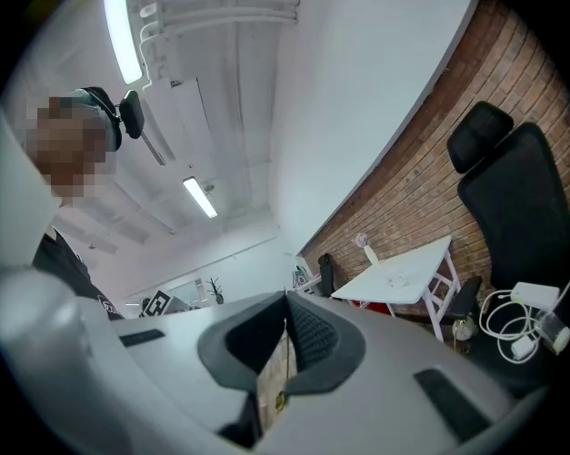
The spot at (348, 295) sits 0.872 metres from the camera.
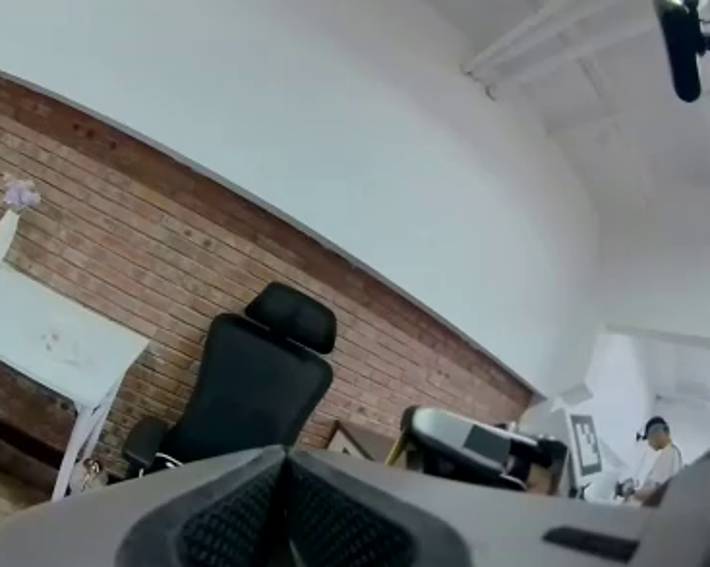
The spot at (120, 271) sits 0.893 metres from the camera.
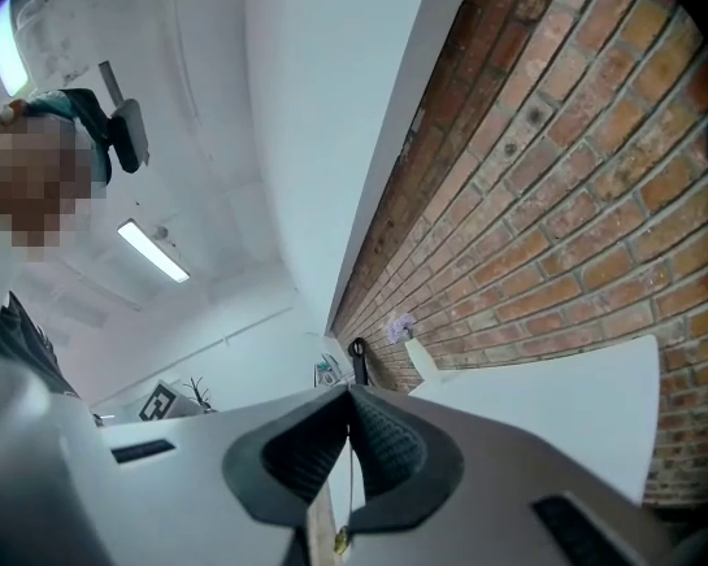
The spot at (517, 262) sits 0.390 metres from the camera.
